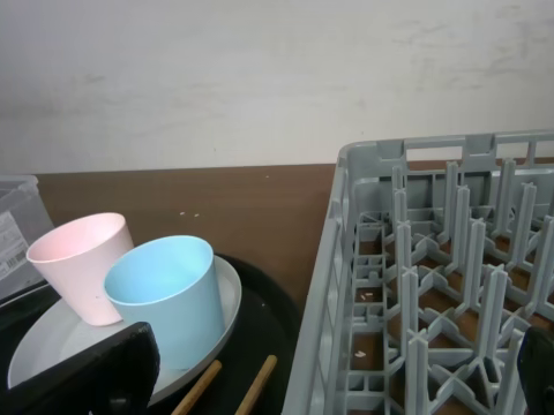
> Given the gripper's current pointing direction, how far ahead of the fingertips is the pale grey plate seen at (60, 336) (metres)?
0.184 metres.
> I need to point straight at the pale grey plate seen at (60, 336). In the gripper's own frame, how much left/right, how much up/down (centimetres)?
Left by 24.9 centimetres; down by 17.6 centimetres.
